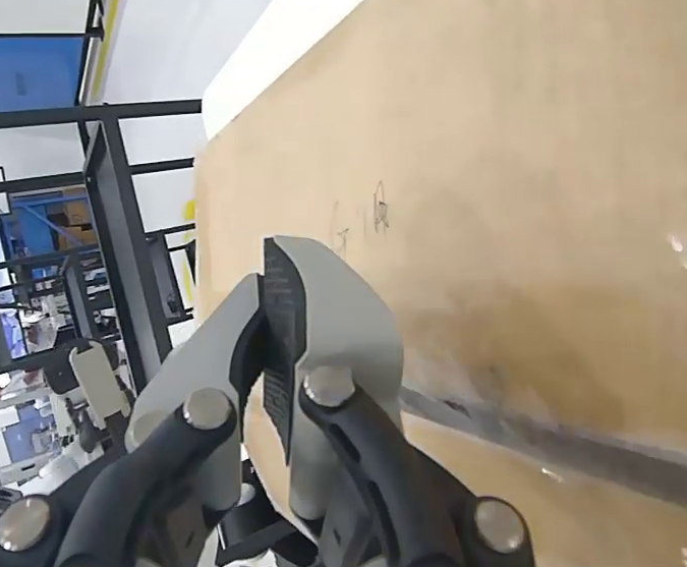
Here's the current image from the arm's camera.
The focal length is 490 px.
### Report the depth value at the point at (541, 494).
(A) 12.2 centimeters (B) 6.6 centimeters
A

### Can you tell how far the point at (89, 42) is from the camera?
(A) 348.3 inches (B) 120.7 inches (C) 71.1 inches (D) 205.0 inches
B

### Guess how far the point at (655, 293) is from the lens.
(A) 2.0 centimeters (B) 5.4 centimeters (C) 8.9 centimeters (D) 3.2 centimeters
C

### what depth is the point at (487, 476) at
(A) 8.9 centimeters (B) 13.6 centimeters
B

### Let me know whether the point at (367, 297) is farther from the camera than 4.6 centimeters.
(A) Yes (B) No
A

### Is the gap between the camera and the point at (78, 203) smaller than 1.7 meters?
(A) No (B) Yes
A

